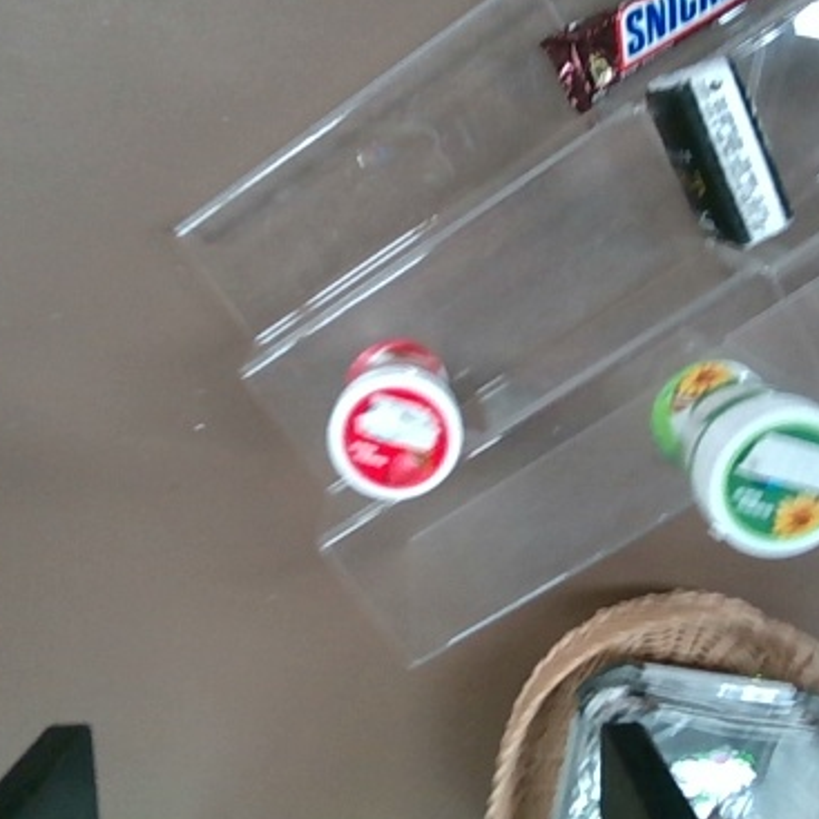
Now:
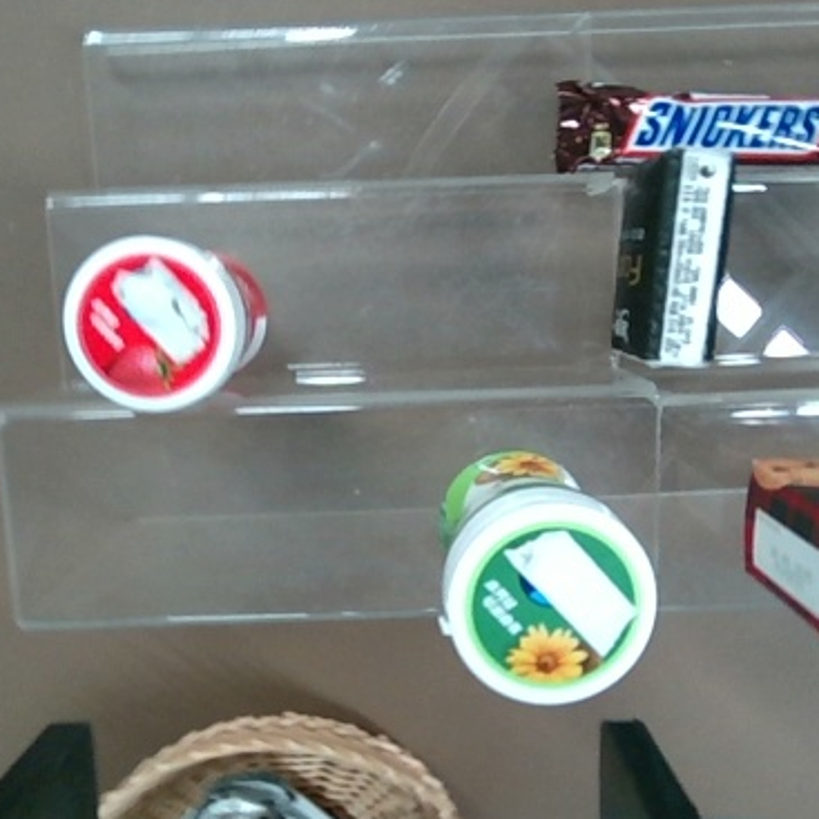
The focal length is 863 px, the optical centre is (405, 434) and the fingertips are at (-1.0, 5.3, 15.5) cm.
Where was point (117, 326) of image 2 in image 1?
[376, 450]
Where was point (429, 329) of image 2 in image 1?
[559, 303]
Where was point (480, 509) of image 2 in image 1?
[698, 445]
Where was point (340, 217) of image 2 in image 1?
[450, 263]
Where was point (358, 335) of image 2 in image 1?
[511, 338]
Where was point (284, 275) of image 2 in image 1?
[434, 326]
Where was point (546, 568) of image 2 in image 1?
[770, 462]
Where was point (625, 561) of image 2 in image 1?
out of view
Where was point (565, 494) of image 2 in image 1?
[754, 403]
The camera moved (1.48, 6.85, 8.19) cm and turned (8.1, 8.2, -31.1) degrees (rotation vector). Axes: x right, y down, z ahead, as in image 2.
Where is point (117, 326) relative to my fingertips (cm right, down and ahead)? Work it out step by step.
In image 1: (376, 450)
Lens distortion: small
Corrected for the turn = (376, 450) rotated by (-8.1, -8.2, 31.1) degrees = (219, 517)
Disparity in y = 517 - 326 = 191 px
Pixels from centre = 517 - 434 = 83 px
Depth = (focal length * move down - pixels from centre * move ahead) / disparity = (863 * 6.85 - 83 * 8.19) / 191 = (5911.55 - 679.77) / 191 = 5231.78 / 191 = 27.4 cm
Right of the camera = (x - centre x) * depth / focal length = (117 - 405) * 27.4 / 863 = -9.1 cm
Down from the camera = (y - centre y) * depth / focal length = (326 - 434) * 27.4 / 863 = -3.4 cm
Offset = (right, down, depth) - fingertips = (-9.1, -3.4, 27.4) - (-1.0, 5.3, 15.5) = (-8.1, -8.7, 11.9) cm
Between the fingers? no
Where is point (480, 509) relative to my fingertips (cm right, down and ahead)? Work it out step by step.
In image 1: (698, 445)
Lens distortion: small
Corrected for the turn = (698, 445) rotated by (-8.1, -8.2, 31.1) degrees = (498, 676)
Disparity in y = 676 - 509 = 167 px
Pixels from centre = 676 - 434 = 242 px
Depth = (focal length * move down - pixels from centre * move ahead) / disparity = (863 * 6.85 - 242 * 8.19) / 167 = (5911.55 - 1981.98) / 167 = 3929.57 / 167 = 23.5 cm
Right of the camera = (x - centre x) * depth / focal length = (480 - 405) * 23.5 / 863 = 2.0 cm
Down from the camera = (y - centre y) * depth / focal length = (509 - 434) * 23.5 / 863 = 2.0 cm
Offset = (right, down, depth) - fingertips = (2.0, 2.0, 23.5) - (-1.0, 5.3, 15.5) = (3.0, -3.3, 8.0) cm
Between the fingers? no
